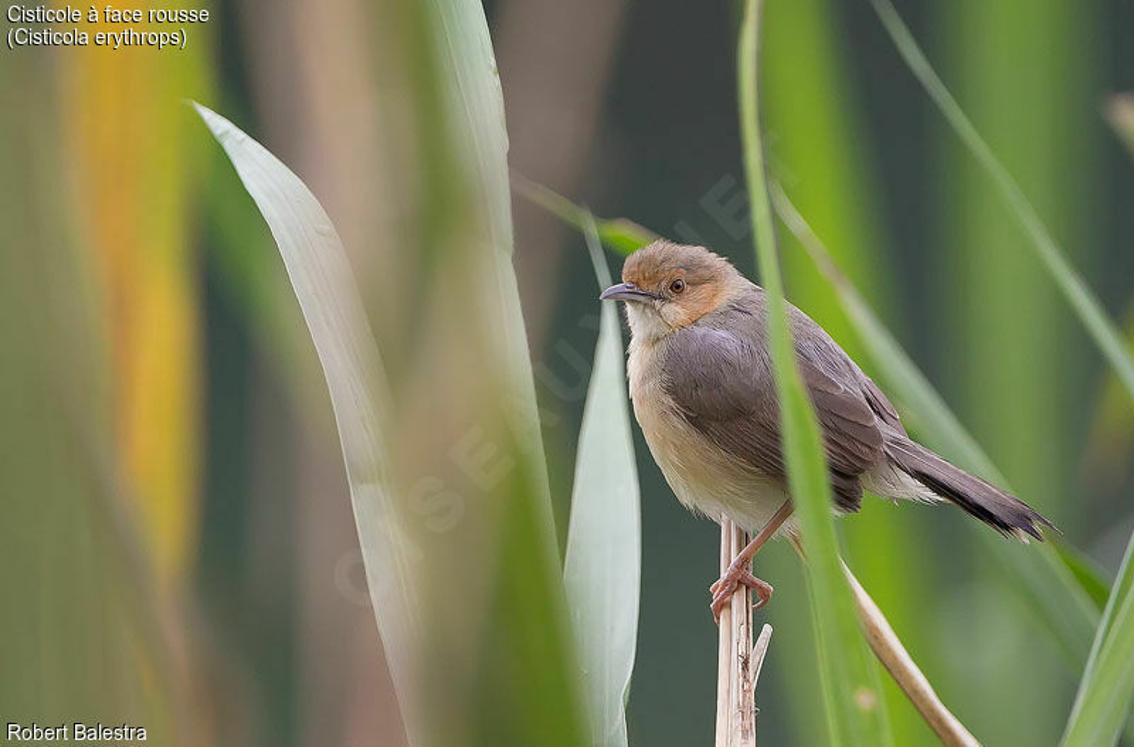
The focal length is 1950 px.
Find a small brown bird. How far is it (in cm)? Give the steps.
Location: (740, 411)
Opposite edges: (600, 296), (1038, 539)
Apparent span = √((1038 − 600)² + (539 − 296)²) = 501 px
Physical span ≈ 11.5 cm
Depth = focal length × physical span / apparent span = 1950 × 11.5 / 501 = 44.8 cm
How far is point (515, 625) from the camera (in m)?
0.242
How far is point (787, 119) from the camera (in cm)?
36.9
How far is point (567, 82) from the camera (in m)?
0.447
